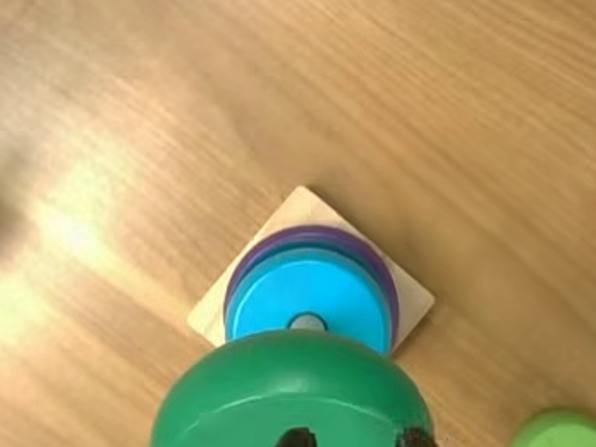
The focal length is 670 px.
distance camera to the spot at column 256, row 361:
132 millimetres
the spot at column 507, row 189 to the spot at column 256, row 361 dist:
228 millimetres
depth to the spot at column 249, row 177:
330 millimetres
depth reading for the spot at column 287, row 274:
254 millimetres
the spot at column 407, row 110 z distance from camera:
327 millimetres
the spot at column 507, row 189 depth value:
326 millimetres
